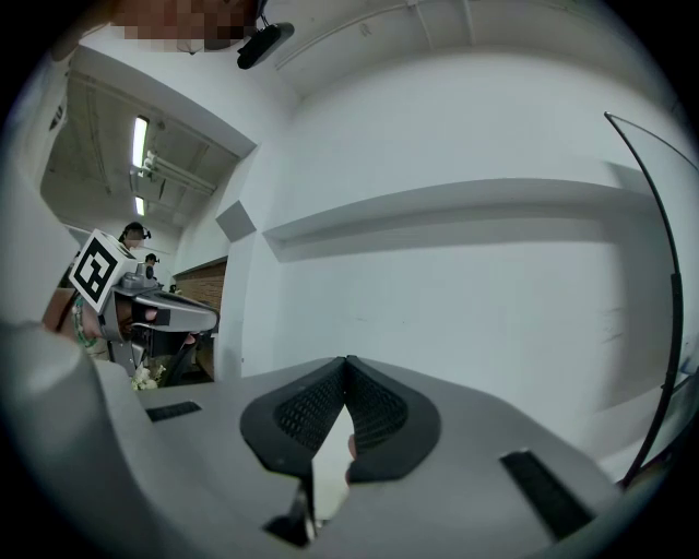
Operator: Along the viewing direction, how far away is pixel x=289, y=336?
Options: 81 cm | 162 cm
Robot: 81 cm
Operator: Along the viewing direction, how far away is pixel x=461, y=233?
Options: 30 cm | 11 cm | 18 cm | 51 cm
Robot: 51 cm
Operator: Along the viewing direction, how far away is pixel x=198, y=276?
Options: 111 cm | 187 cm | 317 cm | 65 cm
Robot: 187 cm
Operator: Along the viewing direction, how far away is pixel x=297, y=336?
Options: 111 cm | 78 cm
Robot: 78 cm
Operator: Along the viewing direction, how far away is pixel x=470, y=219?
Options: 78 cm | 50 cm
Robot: 50 cm
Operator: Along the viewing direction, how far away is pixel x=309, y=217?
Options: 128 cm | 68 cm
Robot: 68 cm
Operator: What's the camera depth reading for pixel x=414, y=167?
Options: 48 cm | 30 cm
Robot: 48 cm
